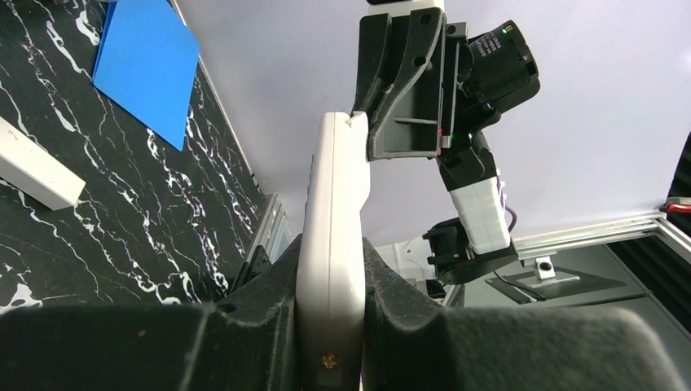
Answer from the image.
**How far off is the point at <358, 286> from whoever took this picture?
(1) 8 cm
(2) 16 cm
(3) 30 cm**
1

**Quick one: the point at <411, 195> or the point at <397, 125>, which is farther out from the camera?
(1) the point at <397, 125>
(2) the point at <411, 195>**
2

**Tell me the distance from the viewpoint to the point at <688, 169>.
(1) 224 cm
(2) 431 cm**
1

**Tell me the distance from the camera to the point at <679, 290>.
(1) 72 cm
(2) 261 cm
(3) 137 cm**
2

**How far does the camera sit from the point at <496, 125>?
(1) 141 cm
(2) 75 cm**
2

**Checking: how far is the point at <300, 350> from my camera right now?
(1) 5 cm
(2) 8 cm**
2

